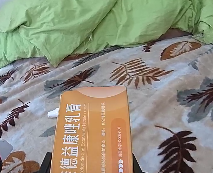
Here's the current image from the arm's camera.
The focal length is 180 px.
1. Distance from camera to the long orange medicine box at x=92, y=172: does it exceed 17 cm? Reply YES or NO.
NO
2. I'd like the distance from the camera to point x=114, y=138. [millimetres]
100 mm
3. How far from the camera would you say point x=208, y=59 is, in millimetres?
412 mm
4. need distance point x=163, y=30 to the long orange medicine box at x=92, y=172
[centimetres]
60.6 cm
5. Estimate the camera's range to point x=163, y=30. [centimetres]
59.9 cm
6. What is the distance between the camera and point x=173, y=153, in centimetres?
22.9 cm
